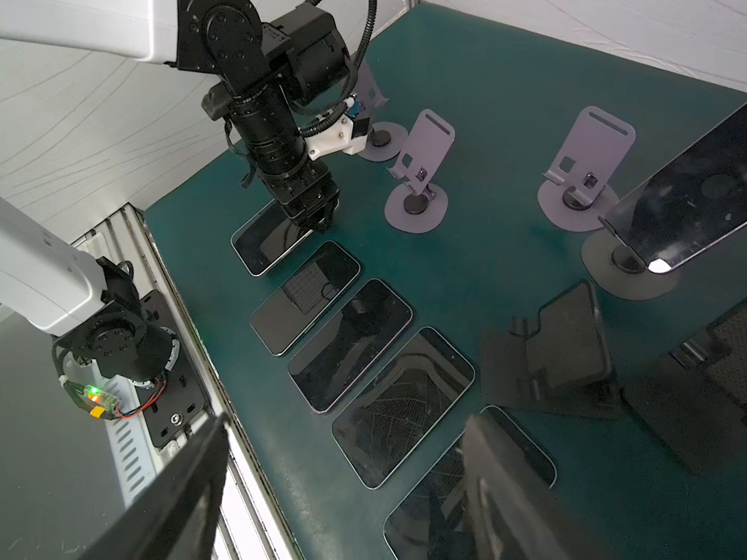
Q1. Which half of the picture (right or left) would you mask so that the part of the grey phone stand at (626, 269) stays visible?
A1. left

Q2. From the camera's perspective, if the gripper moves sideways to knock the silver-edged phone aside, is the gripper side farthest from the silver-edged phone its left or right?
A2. right

